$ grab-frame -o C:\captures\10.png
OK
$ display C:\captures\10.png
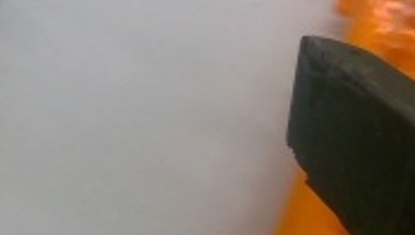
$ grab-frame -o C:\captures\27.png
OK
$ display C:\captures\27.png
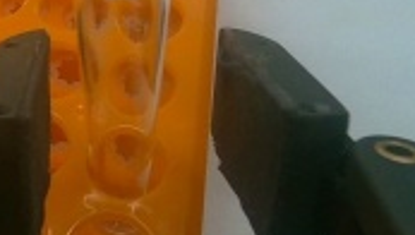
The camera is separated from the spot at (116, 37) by 84 mm.
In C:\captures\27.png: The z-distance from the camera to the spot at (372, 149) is 80 mm.
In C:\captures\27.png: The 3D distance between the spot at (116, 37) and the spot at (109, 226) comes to 45 mm.
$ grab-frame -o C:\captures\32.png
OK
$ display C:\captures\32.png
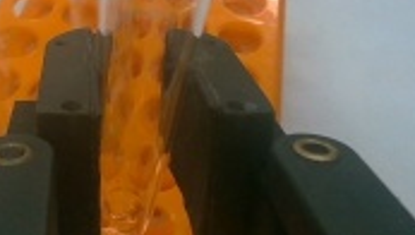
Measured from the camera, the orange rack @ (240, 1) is 240 mm away.
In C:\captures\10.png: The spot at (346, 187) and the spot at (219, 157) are 129 mm apart.
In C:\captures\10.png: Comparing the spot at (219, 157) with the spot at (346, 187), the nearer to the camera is the spot at (346, 187).
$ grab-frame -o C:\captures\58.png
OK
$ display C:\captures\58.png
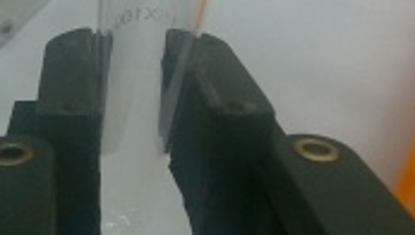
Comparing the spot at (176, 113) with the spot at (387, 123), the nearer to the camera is the spot at (176, 113).
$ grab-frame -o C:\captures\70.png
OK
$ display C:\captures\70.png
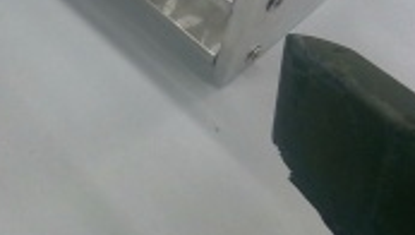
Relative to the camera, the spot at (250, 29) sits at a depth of 184 mm.
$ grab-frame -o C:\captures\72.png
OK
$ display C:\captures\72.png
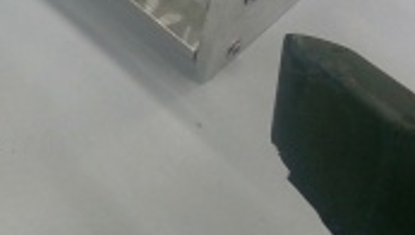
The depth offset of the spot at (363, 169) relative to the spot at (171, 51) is -123 mm.
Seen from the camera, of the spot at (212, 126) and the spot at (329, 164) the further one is the spot at (212, 126).
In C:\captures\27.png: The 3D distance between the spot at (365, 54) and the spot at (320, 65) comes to 20 mm.
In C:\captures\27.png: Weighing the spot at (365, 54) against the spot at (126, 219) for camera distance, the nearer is the spot at (126, 219).
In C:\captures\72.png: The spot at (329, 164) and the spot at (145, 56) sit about 125 mm from each other.
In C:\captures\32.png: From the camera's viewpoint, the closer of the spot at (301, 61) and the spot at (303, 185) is the spot at (303, 185).
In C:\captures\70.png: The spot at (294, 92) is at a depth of 103 mm.
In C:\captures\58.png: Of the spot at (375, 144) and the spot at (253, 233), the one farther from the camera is the spot at (375, 144).
